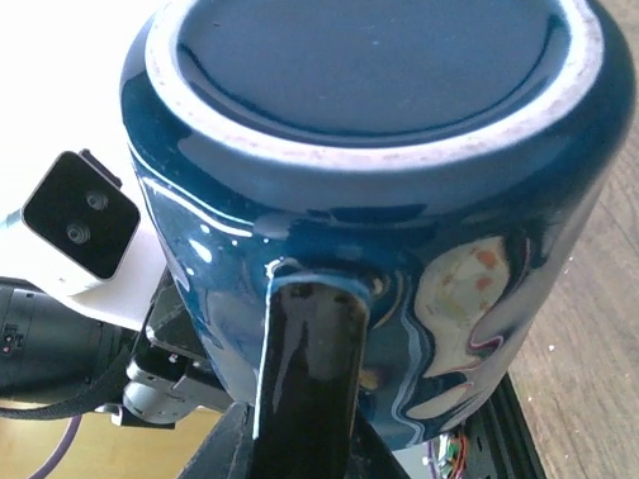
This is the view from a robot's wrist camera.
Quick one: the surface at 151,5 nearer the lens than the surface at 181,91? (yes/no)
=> No.
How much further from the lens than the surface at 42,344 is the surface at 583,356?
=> 17.0 centimetres.
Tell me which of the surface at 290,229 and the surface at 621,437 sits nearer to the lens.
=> The surface at 290,229.
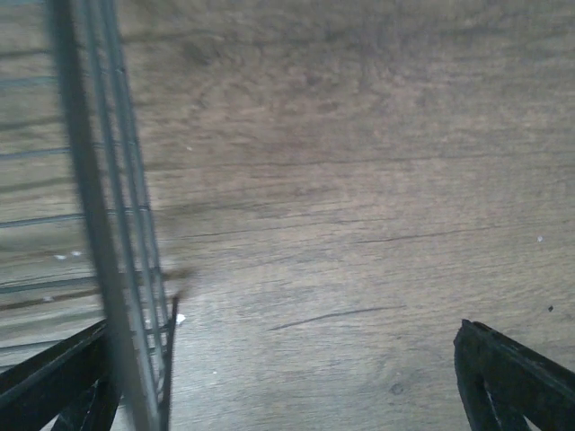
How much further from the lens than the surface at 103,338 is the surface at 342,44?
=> 9.4 centimetres.
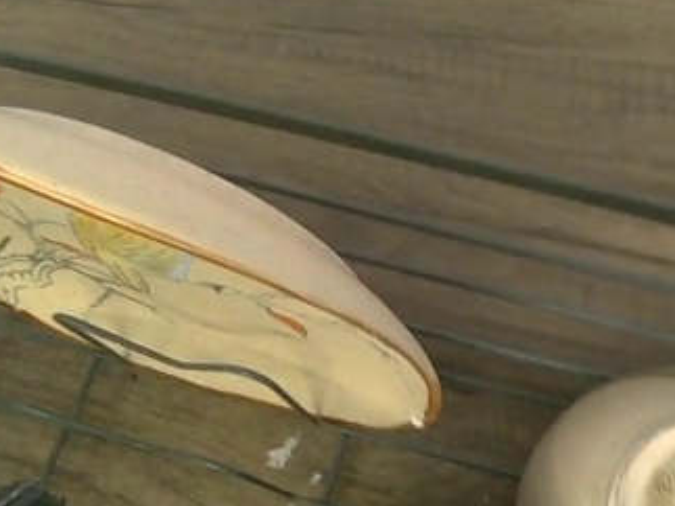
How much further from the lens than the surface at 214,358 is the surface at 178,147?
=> 7.5 centimetres.
